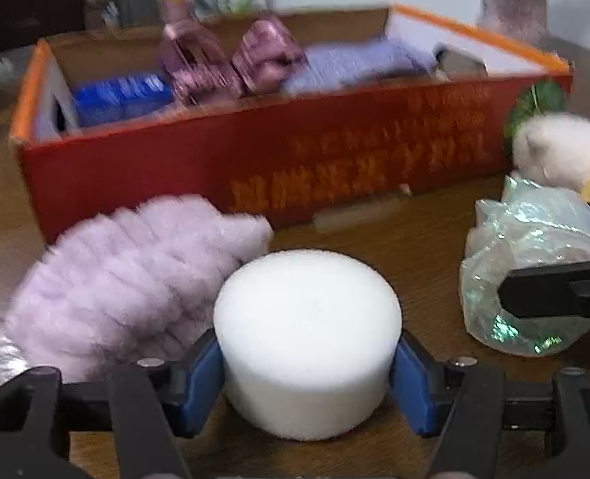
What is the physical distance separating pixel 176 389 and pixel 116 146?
0.390 feet

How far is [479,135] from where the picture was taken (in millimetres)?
276

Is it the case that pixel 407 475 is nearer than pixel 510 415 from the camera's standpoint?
No

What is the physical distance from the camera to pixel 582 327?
0.163 metres

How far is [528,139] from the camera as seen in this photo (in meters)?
0.266

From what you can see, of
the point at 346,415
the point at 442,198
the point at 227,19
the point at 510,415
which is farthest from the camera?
the point at 227,19

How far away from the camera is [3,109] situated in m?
0.426

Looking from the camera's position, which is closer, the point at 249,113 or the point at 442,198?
the point at 249,113

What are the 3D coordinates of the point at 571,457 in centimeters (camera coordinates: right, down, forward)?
(4.0, 3.2, 6.0)

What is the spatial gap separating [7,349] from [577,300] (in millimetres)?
216

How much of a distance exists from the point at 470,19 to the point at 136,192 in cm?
102.4

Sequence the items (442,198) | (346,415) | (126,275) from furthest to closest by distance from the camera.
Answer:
(442,198) > (126,275) > (346,415)

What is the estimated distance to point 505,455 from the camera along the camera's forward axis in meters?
0.142

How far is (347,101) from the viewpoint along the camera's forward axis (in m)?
0.223

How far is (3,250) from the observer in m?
0.238

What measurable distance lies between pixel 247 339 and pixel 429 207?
172mm

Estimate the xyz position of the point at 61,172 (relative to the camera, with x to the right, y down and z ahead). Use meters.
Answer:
(-0.095, -0.027, 0.187)

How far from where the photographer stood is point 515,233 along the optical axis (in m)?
0.170

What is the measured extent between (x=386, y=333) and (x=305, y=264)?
0.033m

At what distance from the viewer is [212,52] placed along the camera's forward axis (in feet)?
1.216

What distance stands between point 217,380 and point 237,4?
199.2 centimetres

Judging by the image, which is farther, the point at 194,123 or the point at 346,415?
the point at 194,123

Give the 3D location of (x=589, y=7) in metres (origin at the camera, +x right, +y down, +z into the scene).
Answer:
(0.505, -0.396, 0.682)
